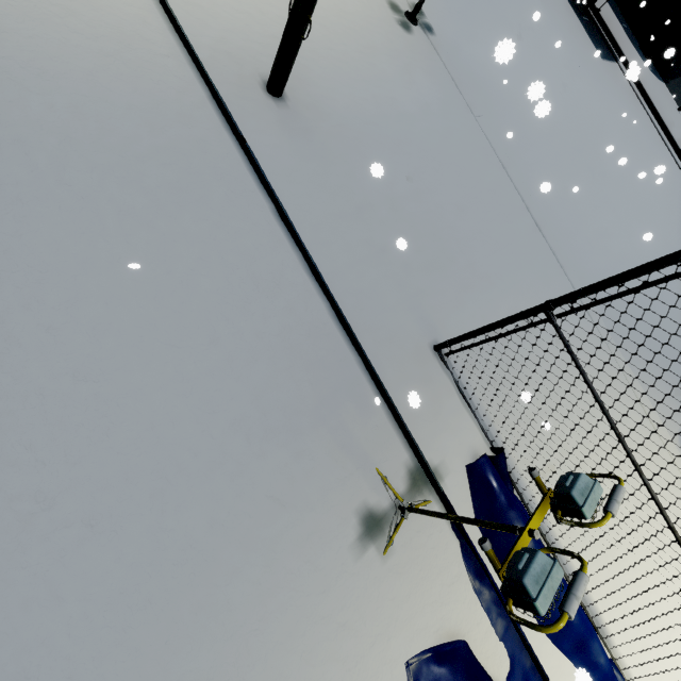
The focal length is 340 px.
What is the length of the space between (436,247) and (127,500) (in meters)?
4.48

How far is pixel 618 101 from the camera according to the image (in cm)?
1339

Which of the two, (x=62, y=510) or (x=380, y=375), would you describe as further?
(x=380, y=375)

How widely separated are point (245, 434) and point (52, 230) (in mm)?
2279

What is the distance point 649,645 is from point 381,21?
33.8ft

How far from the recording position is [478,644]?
11.5ft

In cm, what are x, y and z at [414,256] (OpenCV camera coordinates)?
(98, -111, 454)

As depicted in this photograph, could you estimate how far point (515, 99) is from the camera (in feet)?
27.8

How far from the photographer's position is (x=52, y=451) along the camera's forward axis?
2367mm

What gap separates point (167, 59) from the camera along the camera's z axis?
12.3ft

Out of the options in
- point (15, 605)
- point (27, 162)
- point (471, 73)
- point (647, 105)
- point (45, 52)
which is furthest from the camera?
point (647, 105)

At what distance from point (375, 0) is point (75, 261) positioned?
269 inches

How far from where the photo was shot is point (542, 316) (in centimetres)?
564

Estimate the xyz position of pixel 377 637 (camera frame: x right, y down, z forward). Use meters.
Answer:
(0.33, 2.66, 3.04)

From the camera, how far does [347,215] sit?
4156 mm

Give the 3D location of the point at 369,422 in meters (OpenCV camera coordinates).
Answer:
(0.31, 0.88, 3.64)

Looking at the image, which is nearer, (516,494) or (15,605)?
(15,605)

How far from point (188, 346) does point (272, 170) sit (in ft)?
7.17

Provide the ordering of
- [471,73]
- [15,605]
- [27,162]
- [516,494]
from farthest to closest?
[471,73]
[516,494]
[27,162]
[15,605]

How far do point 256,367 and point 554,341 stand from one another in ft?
16.2

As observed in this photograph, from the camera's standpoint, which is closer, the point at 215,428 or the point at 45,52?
the point at 215,428

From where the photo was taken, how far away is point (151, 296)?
2.97 metres

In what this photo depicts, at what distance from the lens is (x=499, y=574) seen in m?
2.10
